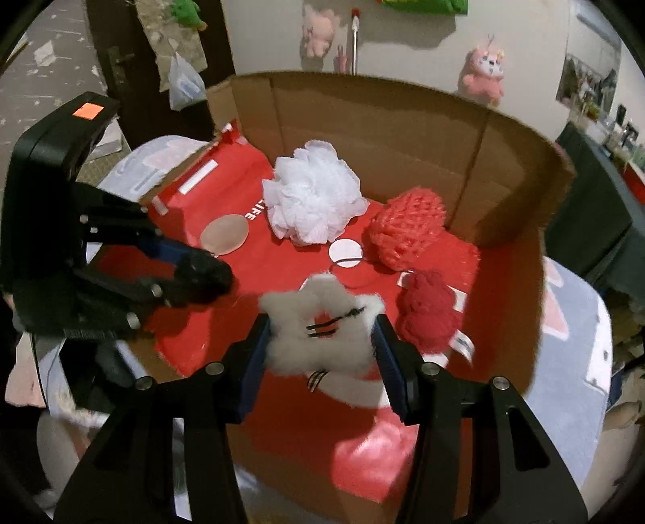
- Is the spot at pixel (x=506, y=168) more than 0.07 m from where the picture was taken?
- yep
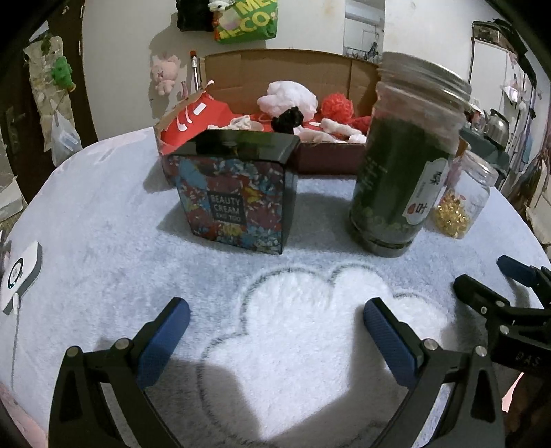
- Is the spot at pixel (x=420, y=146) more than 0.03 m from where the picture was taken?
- yep
